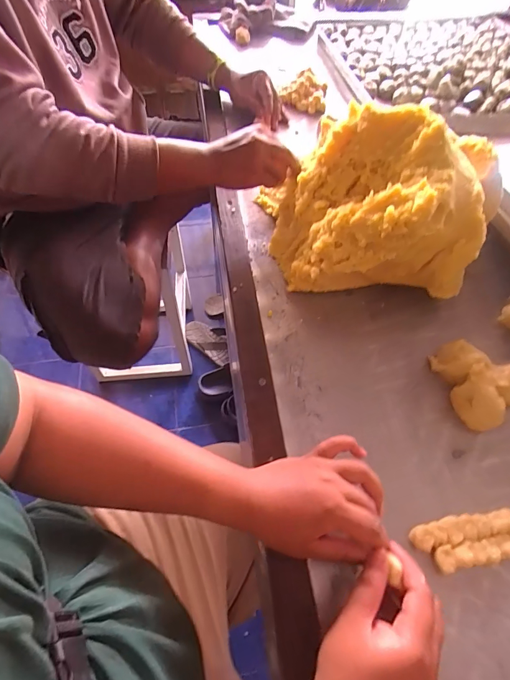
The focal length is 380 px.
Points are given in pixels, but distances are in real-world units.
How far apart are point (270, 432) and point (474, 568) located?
0.780 ft

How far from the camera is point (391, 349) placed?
0.50 m

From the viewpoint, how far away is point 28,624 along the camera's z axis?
0.19 metres

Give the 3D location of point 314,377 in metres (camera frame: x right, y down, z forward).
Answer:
(0.074, 0.047, 0.476)

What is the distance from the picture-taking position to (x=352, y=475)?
0.36m

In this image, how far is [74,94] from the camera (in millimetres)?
618

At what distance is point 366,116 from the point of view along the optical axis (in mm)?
464

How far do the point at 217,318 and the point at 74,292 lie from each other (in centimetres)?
77.8

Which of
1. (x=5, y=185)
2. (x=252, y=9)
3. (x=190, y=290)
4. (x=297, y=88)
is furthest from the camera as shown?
(x=190, y=290)

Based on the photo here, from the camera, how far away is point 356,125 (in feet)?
1.53

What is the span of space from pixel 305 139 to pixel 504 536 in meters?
0.74

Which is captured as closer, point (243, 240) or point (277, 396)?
point (277, 396)

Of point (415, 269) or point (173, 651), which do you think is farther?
point (415, 269)

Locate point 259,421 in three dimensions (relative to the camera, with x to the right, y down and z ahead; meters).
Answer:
(0.005, 0.094, 0.443)

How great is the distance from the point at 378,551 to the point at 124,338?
0.44 metres

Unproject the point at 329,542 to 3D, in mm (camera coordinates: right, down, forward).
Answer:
(67, 182, 343)

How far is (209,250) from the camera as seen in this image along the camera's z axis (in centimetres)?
146.9

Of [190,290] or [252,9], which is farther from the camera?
[190,290]

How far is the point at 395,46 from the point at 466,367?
0.91 metres

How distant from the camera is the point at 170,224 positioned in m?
0.84

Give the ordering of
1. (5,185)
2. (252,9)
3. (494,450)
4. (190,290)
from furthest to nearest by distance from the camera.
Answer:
(190,290) > (252,9) > (5,185) > (494,450)

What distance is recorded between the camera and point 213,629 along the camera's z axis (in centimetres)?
41.7

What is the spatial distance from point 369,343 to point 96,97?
23.46 inches
